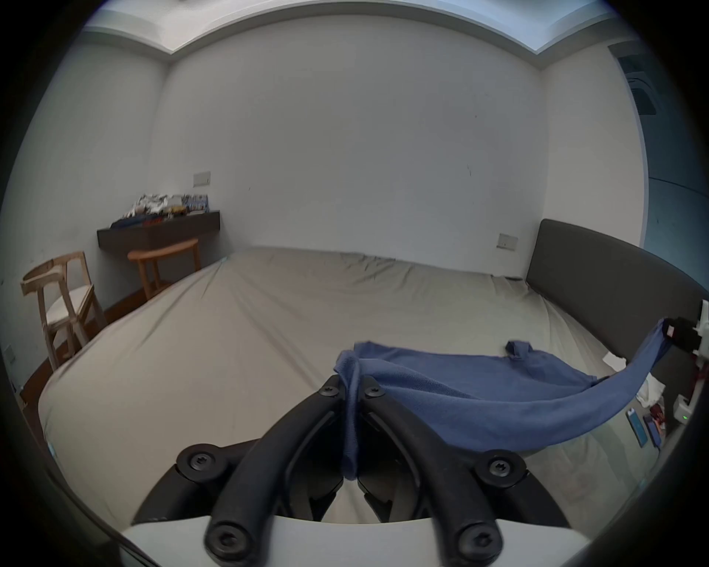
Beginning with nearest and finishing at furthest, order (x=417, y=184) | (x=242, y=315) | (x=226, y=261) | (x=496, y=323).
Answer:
1. (x=242, y=315)
2. (x=496, y=323)
3. (x=226, y=261)
4. (x=417, y=184)

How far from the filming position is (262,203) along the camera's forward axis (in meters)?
1.206

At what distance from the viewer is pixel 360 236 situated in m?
1.257

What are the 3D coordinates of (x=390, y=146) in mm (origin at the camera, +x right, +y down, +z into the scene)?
(205, -797, 1038)

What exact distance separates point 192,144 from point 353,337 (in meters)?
1.766

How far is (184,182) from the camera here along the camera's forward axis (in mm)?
1143

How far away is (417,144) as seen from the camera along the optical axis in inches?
40.07

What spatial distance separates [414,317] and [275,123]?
134.8cm

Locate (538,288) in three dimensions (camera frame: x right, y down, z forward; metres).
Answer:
(1.254, 0.027, 1.080)

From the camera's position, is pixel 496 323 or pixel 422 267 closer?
pixel 496 323

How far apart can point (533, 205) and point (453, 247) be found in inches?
28.66

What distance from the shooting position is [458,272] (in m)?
1.222

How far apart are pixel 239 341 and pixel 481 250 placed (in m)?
1.415

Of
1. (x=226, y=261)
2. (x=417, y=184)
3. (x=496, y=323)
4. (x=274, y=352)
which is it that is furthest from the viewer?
(x=417, y=184)

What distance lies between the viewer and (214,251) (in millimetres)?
1353

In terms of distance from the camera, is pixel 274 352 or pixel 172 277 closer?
pixel 274 352

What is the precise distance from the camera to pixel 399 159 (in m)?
1.064

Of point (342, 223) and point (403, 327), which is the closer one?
point (403, 327)

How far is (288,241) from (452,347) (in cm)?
113.0

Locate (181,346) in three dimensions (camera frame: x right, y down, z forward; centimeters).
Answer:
(-44.0, 15.6, 39.9)

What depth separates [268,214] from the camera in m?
1.232

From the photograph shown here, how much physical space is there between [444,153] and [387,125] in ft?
1.227

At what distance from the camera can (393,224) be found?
47.91 inches
